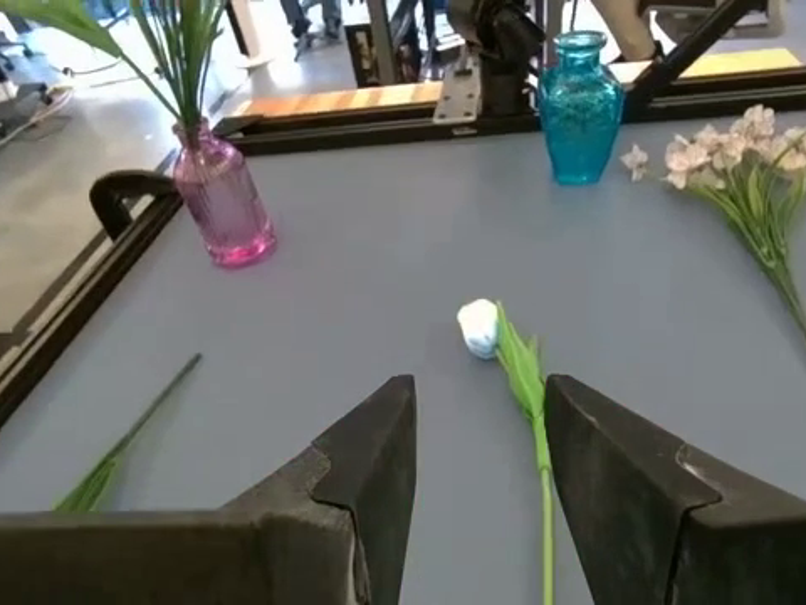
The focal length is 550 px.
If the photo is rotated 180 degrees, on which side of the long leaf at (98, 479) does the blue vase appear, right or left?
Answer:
left
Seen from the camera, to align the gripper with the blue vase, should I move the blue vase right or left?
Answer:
left
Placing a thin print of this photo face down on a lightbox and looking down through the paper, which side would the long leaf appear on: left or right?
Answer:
right
